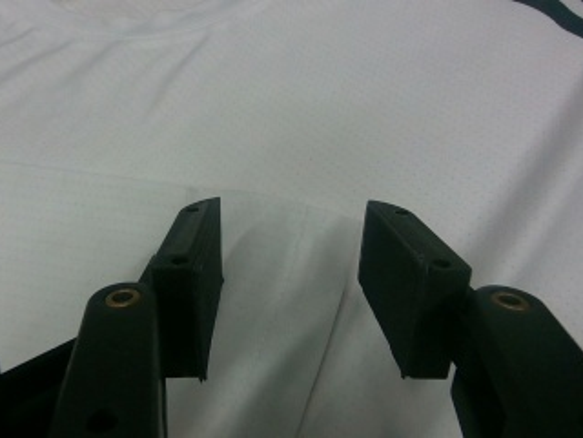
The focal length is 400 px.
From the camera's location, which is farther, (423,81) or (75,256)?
(423,81)

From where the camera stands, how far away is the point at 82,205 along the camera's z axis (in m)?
0.127

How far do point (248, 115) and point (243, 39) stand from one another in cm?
4.0

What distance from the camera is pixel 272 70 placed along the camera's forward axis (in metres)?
0.155

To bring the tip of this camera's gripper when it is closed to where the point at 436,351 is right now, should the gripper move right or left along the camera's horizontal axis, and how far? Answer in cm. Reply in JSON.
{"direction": "right", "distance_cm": 2.8}

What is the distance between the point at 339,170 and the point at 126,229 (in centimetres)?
7.3

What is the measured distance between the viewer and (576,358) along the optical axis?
0.060 metres

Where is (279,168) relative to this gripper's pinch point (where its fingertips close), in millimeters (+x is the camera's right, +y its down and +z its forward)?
(-4, -25, 22)

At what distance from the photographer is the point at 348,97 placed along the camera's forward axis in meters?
0.150

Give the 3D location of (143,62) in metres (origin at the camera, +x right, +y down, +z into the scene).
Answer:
(-0.060, -0.062, 0.153)

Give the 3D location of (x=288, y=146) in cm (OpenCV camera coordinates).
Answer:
(-0.1, -2.5, 14.0)

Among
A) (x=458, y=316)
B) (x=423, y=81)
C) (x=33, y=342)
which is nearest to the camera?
(x=458, y=316)

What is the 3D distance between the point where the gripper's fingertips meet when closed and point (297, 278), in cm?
1.2

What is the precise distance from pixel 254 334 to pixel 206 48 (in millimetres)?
115

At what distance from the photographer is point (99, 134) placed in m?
0.138

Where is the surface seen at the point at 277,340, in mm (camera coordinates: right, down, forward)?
(-4, 34, 110)

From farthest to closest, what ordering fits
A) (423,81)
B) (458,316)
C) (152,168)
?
1. (423,81)
2. (152,168)
3. (458,316)

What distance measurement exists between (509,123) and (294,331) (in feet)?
0.349

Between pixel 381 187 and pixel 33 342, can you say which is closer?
pixel 33 342

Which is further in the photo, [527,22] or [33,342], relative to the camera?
[527,22]

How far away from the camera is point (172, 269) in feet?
0.238

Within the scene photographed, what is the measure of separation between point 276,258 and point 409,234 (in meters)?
0.048

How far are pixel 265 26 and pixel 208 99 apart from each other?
0.045 meters

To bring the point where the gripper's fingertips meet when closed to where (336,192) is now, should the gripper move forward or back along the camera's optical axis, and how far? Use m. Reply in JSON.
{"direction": "forward", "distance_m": 0.019}

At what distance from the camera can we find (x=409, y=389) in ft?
0.345

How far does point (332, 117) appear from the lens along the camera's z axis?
14.6 cm

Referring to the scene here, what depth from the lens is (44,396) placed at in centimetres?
6.0
